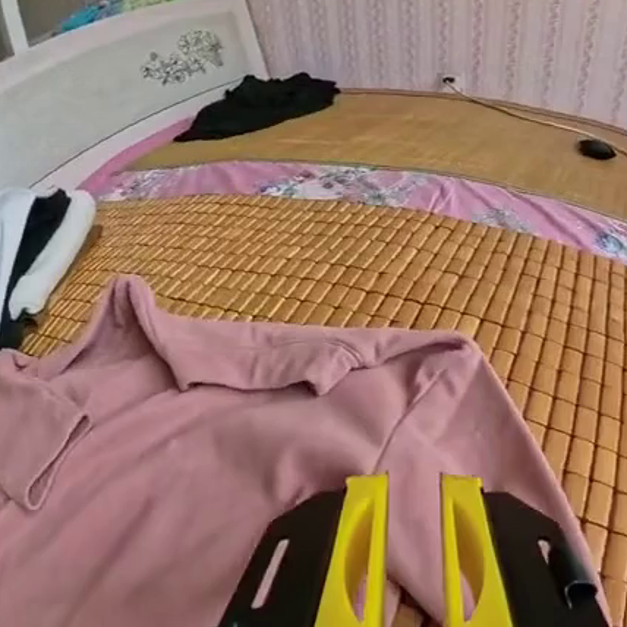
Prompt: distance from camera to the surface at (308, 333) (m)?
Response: 0.470m.

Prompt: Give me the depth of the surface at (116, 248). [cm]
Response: The camera is 84.9cm from the surface at (116, 248).

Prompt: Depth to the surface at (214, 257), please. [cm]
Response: Approximately 70.4cm.

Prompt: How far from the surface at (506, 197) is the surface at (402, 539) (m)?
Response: Close to 0.687m.

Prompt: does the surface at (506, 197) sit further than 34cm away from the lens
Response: yes

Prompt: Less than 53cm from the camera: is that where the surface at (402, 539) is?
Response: yes

